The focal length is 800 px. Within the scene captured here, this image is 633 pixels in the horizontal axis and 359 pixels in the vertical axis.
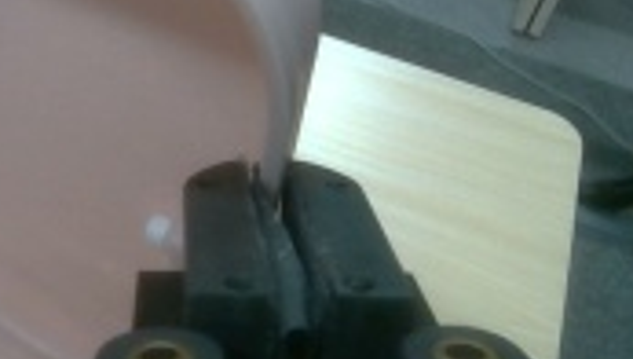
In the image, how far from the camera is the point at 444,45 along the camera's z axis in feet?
5.284

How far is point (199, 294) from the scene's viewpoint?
0.077 meters

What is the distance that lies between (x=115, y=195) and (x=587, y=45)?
1.665 meters

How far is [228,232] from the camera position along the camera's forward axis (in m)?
0.090

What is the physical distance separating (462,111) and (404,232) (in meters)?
0.122

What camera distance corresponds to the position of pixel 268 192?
0.113 meters

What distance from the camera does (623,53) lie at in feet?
5.609

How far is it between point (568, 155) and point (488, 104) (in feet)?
0.197

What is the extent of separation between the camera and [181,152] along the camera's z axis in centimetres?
15.5

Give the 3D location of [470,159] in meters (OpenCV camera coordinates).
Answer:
(0.091, -0.012, 0.507)

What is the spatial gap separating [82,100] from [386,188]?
0.326m

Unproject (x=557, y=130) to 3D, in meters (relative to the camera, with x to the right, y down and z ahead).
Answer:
(0.152, -0.032, 0.544)

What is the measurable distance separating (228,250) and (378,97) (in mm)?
452

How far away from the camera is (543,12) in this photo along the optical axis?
166.0 cm

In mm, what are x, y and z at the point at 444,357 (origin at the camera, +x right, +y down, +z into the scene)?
(11, 16, 73)

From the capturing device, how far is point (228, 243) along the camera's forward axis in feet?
0.287

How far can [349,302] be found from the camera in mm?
78
